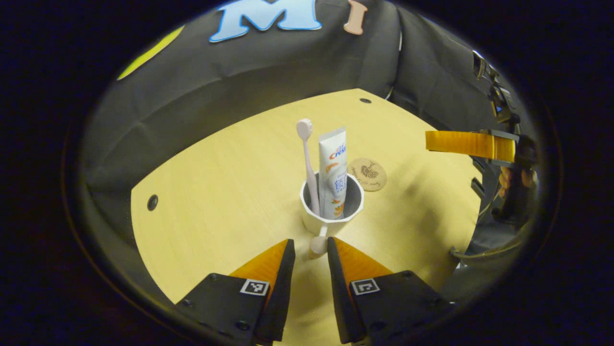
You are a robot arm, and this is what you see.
[request] Depth of the wooden desktop at 216,192 from the viewer? A rough figure will do. Answer in a sentence.
[reply] I'd estimate 314 mm.
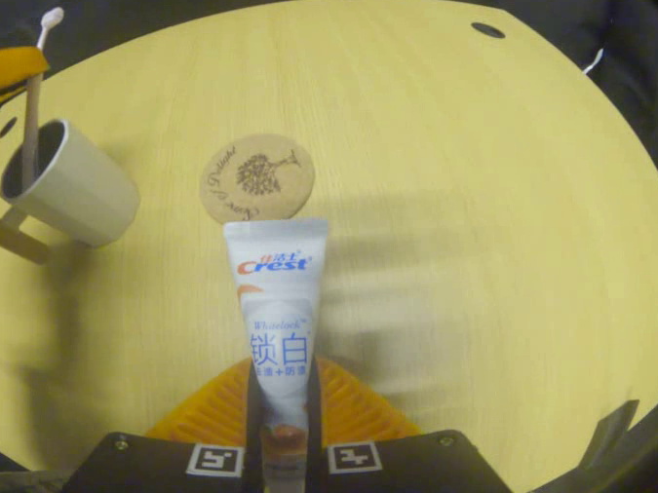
[request] Depth of the paste tube at 281,307 from the viewer? A rough figure will do. Answer in a sentence.
[reply] I'd estimate 118 mm.
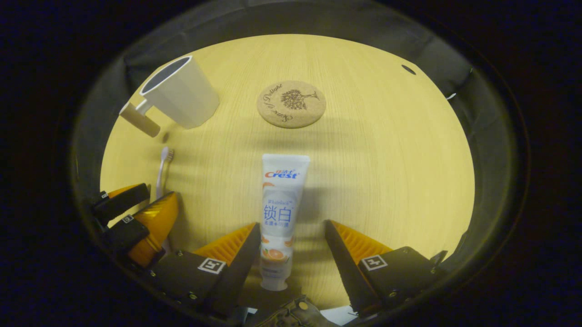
[request] Depth of the round cork coaster at 291,103 from the viewer? A rough figure will do. Answer in a sentence.
[reply] I'd estimate 177 mm.
